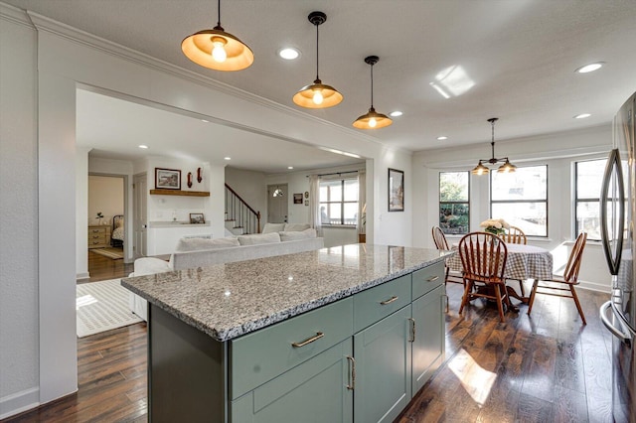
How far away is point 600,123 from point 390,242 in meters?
3.62

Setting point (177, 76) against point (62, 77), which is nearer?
point (62, 77)

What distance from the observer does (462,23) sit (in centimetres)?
199

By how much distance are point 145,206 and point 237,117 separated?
4.69 m

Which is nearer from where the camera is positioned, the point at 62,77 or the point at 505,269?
the point at 62,77

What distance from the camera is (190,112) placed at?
2756mm

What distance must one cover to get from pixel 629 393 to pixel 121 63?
144 inches

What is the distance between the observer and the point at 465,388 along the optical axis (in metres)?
2.06

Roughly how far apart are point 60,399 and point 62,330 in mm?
445

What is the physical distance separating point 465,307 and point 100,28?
4.54 meters

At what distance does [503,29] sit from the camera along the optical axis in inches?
81.2

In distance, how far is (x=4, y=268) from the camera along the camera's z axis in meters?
1.82

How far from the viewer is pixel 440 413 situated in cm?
181

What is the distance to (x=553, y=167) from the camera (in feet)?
16.5

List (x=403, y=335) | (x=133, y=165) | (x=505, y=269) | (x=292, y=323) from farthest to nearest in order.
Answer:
1. (x=133, y=165)
2. (x=505, y=269)
3. (x=403, y=335)
4. (x=292, y=323)

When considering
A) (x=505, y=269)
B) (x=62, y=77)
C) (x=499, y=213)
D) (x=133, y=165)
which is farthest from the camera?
(x=133, y=165)

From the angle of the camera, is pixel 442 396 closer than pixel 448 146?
Yes

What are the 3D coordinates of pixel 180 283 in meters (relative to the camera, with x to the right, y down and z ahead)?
(-0.66, 0.34, 1.41)

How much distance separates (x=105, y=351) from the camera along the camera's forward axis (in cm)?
261

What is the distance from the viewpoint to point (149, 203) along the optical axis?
6504mm

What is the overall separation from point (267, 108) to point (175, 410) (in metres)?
3.01

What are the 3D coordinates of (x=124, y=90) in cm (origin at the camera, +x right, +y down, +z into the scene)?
(-152, -95, 232)

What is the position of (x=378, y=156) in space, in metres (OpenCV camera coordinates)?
(1.11, -1.01, 5.44)
